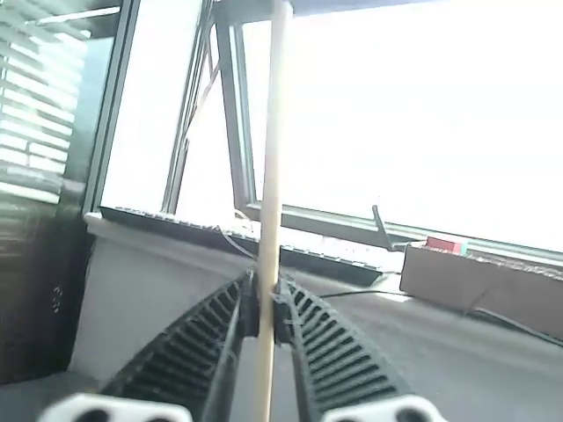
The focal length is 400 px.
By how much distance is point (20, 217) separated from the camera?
592 mm

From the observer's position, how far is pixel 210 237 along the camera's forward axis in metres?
0.506

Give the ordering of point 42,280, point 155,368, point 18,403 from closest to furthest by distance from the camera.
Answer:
point 155,368 → point 18,403 → point 42,280

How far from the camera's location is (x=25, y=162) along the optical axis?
577 millimetres

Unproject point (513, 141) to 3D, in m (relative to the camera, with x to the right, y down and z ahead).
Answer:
(0.380, -0.119, 0.683)

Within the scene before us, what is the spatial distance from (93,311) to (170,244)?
9.77 inches

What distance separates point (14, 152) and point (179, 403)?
62.1 cm

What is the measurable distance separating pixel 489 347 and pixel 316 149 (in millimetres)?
596

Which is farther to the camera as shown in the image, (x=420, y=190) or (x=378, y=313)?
(x=420, y=190)

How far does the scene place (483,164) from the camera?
718mm

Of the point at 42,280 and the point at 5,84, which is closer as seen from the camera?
the point at 5,84

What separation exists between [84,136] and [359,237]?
0.542 metres

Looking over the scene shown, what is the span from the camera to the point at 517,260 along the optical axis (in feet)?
2.301

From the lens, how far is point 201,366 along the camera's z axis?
3.43 inches

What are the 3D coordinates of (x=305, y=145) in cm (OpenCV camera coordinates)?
(3.1, -14.8, 88.8)

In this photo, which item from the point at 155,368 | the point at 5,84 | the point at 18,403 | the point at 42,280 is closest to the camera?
the point at 155,368

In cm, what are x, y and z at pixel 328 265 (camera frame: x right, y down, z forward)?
(4.1, 6.0, 43.8)

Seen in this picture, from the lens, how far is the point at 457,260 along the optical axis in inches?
14.46

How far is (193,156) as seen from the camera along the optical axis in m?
0.865

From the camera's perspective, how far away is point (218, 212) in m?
0.979

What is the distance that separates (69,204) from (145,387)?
659mm

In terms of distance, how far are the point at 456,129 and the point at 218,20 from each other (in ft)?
1.766
